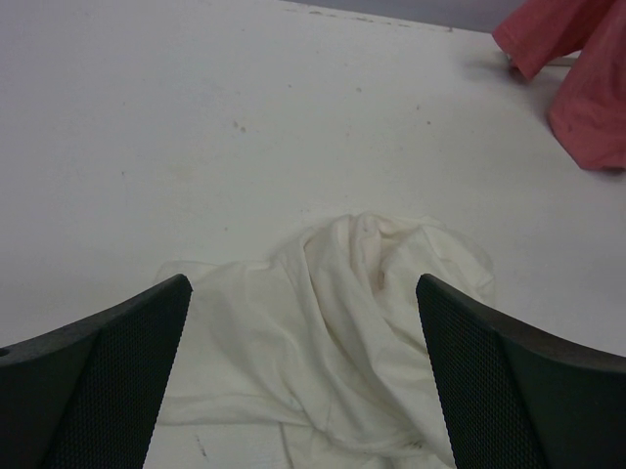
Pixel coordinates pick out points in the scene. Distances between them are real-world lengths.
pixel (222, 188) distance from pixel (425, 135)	0.29m
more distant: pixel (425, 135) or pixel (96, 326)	pixel (425, 135)
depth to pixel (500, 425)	0.08m
